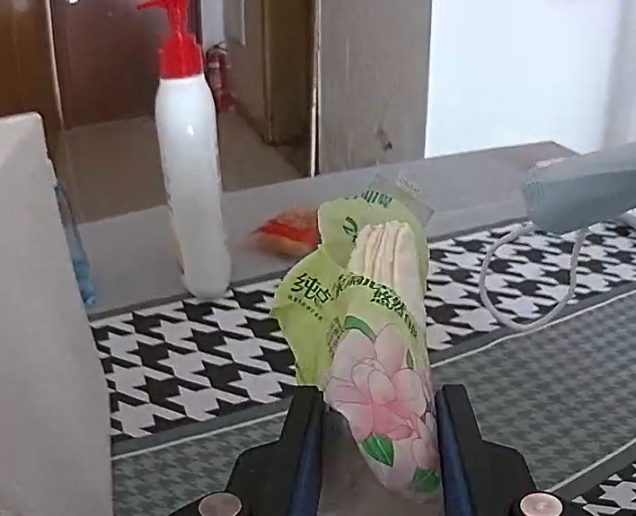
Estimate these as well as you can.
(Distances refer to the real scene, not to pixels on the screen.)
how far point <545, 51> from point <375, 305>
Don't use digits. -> sixty-three inches
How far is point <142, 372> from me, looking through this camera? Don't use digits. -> twelve inches
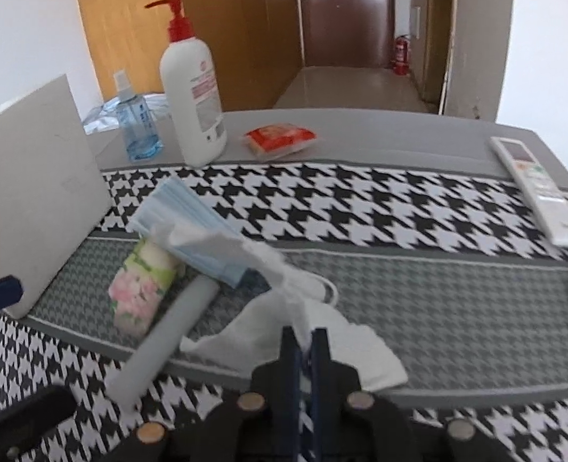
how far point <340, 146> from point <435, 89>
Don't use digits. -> ninety-nine inches
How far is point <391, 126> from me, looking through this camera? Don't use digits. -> sixteen inches
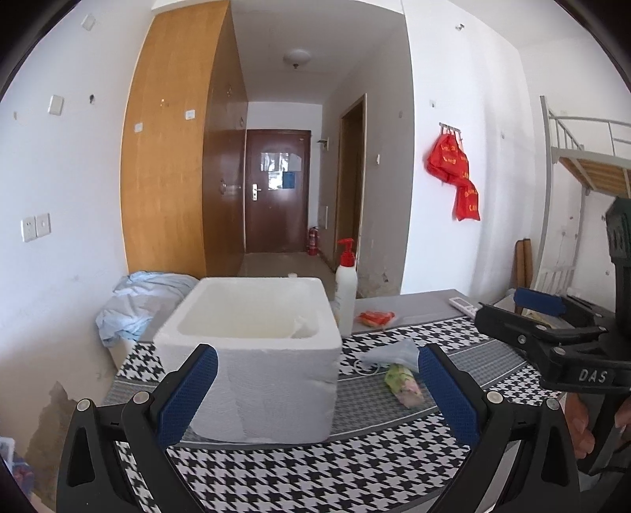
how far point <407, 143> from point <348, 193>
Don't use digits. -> fifty-seven inches
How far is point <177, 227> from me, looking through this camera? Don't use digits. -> fifty inches
